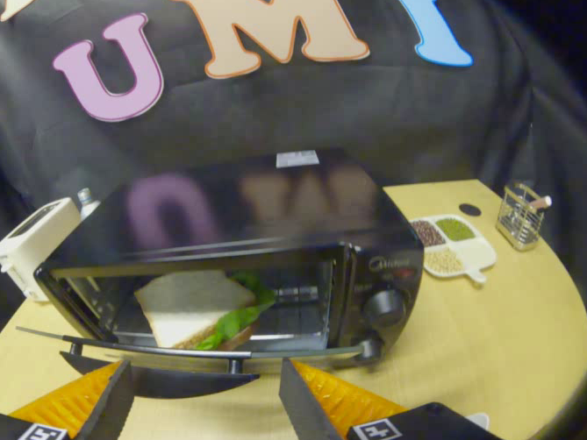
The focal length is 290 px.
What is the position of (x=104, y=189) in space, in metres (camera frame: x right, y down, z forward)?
(-0.521, -0.115, 0.685)

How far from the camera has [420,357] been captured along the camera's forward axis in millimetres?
289

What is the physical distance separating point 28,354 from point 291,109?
766 mm

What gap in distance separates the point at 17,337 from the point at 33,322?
0.054 m

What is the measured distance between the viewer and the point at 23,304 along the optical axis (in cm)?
38.0

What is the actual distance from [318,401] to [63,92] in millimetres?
860

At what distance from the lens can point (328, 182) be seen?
0.276m

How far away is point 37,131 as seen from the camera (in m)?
0.542

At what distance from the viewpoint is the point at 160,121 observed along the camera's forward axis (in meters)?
0.596

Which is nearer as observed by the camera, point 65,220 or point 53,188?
point 65,220

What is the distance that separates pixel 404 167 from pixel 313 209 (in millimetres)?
539

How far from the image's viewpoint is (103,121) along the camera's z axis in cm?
57.5

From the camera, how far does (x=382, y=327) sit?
8.09 inches

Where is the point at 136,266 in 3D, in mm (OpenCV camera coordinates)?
(-116, 38, 189)

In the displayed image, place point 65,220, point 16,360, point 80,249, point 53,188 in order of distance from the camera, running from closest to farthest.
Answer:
point 80,249, point 16,360, point 65,220, point 53,188

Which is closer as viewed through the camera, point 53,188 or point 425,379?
point 425,379

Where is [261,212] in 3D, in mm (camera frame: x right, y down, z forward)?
(-26, -7, 235)

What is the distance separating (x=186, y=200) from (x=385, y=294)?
21.1cm

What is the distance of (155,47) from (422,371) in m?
0.810

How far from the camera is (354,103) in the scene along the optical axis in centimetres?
59.1

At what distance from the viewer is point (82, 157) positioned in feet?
2.030

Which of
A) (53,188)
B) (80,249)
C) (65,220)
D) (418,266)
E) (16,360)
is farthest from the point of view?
(53,188)

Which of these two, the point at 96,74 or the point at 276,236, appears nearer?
the point at 276,236
